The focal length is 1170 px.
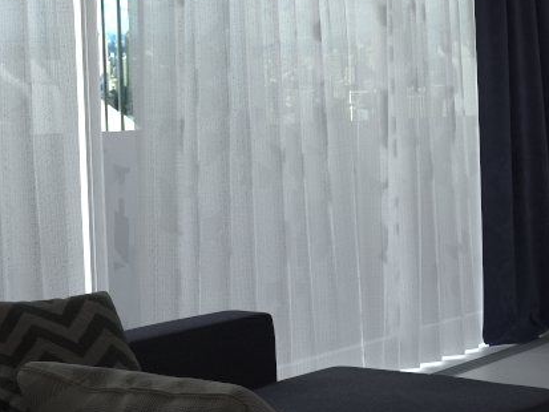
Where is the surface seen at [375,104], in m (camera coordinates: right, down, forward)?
(0.42, -0.42, 4.83)

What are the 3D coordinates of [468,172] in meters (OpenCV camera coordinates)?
(0.89, -0.15, 5.33)

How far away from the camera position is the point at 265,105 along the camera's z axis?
4390 mm

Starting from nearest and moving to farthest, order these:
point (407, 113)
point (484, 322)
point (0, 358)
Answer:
1. point (0, 358)
2. point (407, 113)
3. point (484, 322)

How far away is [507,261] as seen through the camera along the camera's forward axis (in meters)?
5.50

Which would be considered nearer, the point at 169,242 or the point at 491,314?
the point at 169,242

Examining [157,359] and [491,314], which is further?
[491,314]

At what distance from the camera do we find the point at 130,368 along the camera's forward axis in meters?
2.97

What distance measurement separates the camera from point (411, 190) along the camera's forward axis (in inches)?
197

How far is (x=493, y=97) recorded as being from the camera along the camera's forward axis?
5.47m

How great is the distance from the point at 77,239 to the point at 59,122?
38 centimetres

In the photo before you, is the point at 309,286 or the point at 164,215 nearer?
the point at 164,215

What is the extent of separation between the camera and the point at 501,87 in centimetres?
548

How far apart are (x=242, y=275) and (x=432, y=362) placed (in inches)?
47.3

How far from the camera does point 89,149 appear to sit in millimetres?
3984

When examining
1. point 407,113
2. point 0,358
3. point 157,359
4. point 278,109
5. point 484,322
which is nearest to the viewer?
point 0,358

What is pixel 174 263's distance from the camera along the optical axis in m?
4.04

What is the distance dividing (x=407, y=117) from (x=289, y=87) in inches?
28.5

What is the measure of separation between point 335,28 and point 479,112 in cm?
103

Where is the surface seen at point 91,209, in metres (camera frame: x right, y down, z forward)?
(-0.60, 0.00, 3.99)

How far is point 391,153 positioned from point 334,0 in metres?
0.70

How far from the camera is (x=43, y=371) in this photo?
1.79 meters

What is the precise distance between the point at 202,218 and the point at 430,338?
4.57ft
